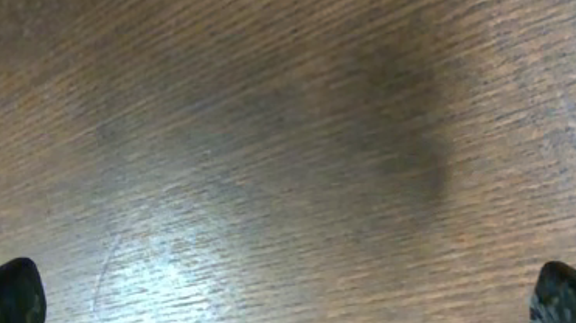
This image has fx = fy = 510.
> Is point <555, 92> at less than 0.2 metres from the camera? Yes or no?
yes
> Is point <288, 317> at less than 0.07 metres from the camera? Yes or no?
no
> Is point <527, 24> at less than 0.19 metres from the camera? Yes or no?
yes
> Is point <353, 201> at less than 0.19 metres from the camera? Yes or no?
yes
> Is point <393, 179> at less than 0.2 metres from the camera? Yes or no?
yes
